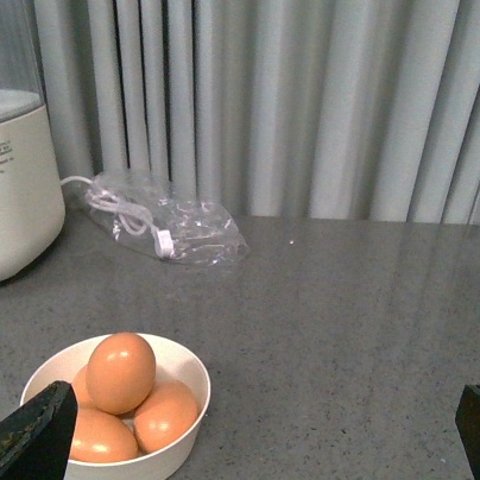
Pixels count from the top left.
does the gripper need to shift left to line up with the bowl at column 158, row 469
yes
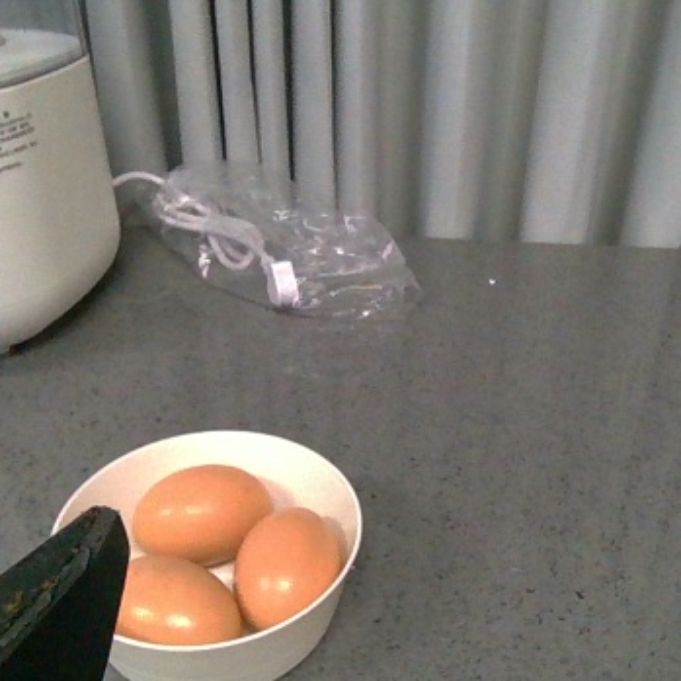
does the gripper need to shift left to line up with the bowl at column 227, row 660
yes
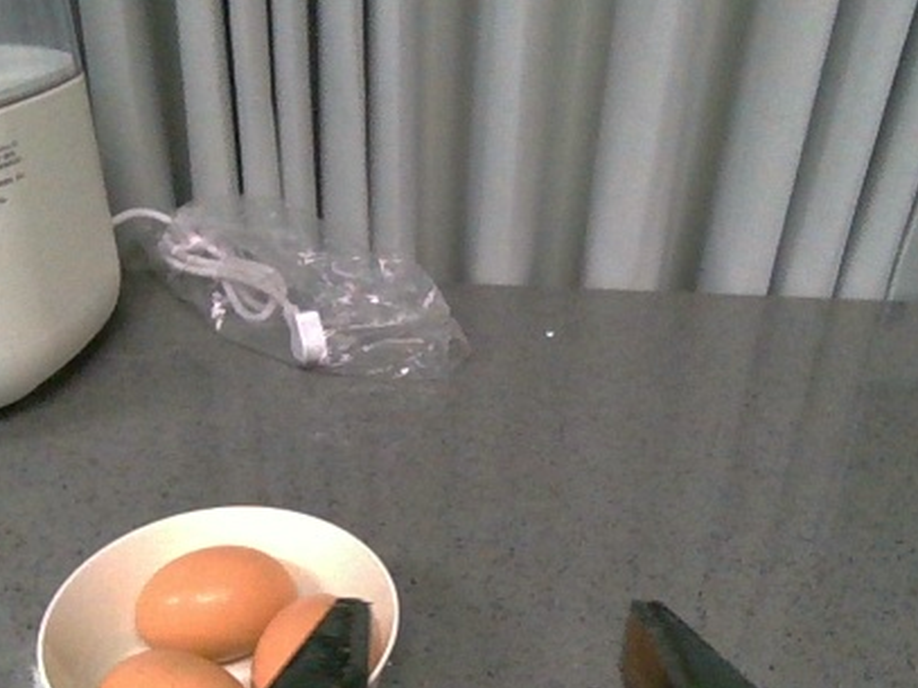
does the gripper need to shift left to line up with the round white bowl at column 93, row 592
yes
